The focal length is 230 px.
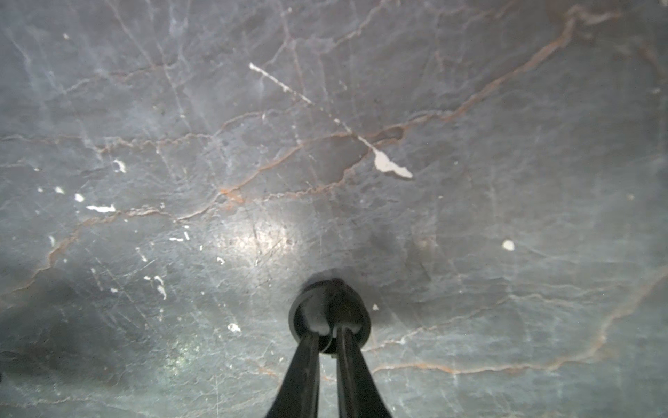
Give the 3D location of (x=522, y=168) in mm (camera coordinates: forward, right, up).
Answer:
(82, 69, 13)

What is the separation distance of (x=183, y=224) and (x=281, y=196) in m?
0.047

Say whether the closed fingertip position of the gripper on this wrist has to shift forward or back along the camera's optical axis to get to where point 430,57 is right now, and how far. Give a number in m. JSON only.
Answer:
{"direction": "back", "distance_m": 0.021}

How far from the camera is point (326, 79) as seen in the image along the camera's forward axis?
0.079m

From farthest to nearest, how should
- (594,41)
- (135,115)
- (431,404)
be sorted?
(431,404), (135,115), (594,41)

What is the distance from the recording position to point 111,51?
8.3 centimetres

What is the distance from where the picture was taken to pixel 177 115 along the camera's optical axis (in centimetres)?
8.8

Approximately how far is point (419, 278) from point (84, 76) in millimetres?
149

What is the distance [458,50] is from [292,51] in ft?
0.174

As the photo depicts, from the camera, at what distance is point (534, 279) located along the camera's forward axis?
94 millimetres

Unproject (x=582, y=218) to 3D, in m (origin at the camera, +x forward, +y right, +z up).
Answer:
(0.085, 0.093, -0.004)

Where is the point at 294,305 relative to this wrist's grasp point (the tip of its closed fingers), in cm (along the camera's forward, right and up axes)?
(1.0, -1.5, 1.0)

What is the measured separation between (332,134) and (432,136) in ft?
0.114

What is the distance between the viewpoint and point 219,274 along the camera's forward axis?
0.356 feet

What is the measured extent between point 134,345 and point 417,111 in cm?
17.7

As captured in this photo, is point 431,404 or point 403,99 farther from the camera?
point 431,404

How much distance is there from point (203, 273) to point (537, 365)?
0.520ft

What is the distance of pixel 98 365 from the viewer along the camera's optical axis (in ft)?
0.447

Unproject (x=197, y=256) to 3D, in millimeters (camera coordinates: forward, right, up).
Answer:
(107, -59, -21)

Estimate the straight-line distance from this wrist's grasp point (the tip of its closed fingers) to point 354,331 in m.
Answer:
0.014

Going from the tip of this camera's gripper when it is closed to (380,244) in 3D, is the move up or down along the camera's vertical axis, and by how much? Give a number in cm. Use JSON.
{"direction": "up", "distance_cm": 3.7}

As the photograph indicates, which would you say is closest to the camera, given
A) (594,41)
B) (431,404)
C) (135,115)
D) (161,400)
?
(594,41)

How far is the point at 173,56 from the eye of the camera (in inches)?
3.22

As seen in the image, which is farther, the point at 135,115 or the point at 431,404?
the point at 431,404

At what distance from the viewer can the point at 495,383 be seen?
0.366ft

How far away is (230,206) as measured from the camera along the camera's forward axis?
0.319 ft

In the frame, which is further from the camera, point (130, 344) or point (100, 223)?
point (130, 344)
